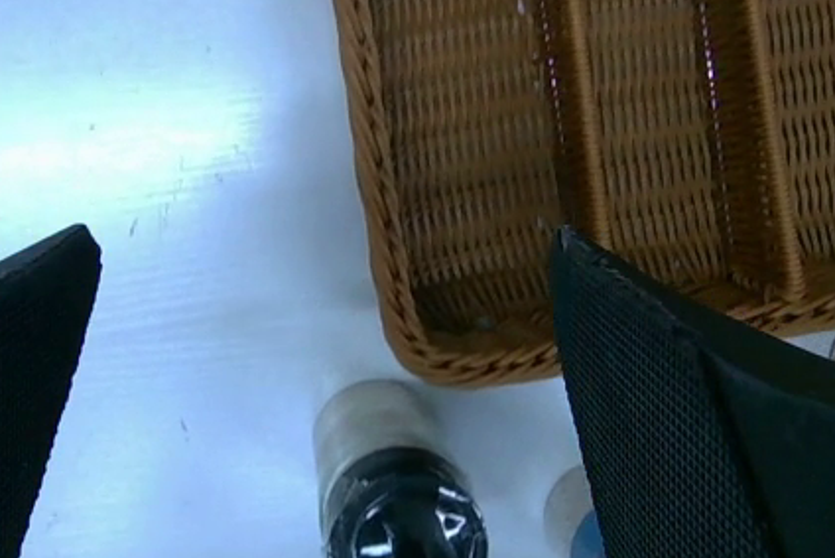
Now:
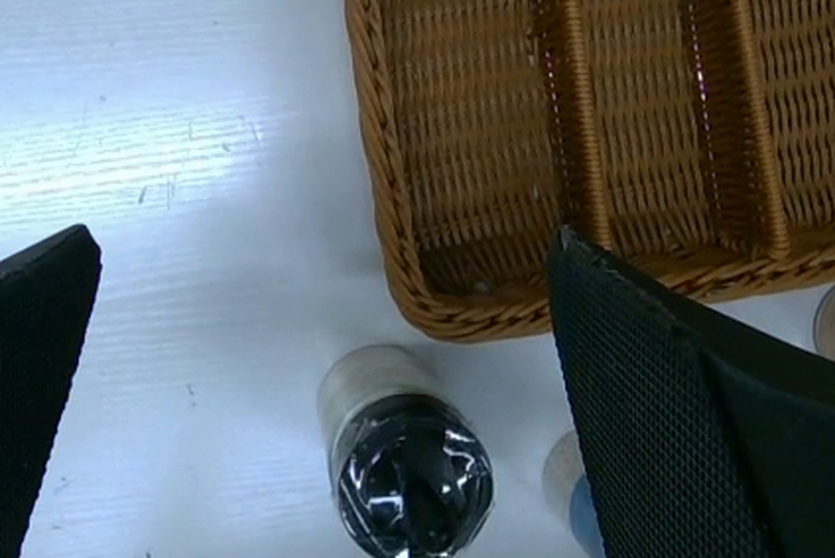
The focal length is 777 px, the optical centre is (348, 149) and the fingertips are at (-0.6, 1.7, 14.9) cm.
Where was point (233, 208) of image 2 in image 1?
[227, 240]
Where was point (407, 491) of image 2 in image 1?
[398, 555]
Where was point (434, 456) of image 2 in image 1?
[425, 519]
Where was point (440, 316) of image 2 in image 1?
[436, 362]
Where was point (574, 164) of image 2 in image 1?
[579, 199]
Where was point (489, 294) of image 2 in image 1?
[489, 331]
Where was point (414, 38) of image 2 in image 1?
[414, 64]
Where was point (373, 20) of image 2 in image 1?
[368, 54]
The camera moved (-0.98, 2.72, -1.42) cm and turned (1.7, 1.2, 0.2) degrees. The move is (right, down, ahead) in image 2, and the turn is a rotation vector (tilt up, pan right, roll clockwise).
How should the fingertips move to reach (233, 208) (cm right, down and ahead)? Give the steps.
Same point in image 1: (227, 240)
Lens distortion: small
Without the rotation = (227, 240) rotated by (-1.7, -1.2, -0.2) degrees = (210, 264)
Disparity in y = 264 - 208 = 56 px
Pixels from centre = 264 - 149 = 115 px
Depth = (focal length × move down - pixels from centre × move ahead) / disparity = (777 × 2.72 - 115 × (-1.42)) / 56 = (2113.44 - (-163.3)) / 56 = 2276.74 / 56 = 40.7 cm
Right of the camera = (x - centre x) × depth / focal length = (233 - 348) × 40.7 / 777 = -6.0 cm
Down from the camera = (y - centre y) × depth / focal length = (208 - 149) × 40.7 / 777 = 3.1 cm
From the fingertips = (right, down, depth) - fingertips = (-6.0, 3.1, 40.7) - (-0.6, 1.7, 14.9) = (-5.4, 1.4, 25.8) cm
Is that point where the fingertips would close? no
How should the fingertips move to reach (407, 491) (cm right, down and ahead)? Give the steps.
Same point in image 1: (398, 555)
Lens distortion: small
Without the rotation = (398, 555) rotated by (-1.7, -1.2, -0.2) degrees = (384, 584)
Disparity in y = 584 - 491 = 93 px
Pixels from centre = 584 - 149 = 435 px
Depth = (focal length × move down - pixels from centre × move ahead) / disparity = (777 × 2.72 - 435 × (-1.42)) / 93 = (2113.44 - (-617.7)) / 93 = 2731.14 / 93 = 29.4 cm
Right of the camera = (x - centre x) × depth / focal length = (407 - 348) × 29.4 / 777 = 2.2 cm
Down from the camera = (y - centre y) × depth / focal length = (491 - 149) × 29.4 / 777 = 12.9 cm
From the fingertips = (right, down, depth) - fingertips = (2.2, 12.9, 29.4) - (-0.6, 1.7, 14.9) = (2.8, 11.2, 14.5) cm
Is that point where the fingertips would close? no
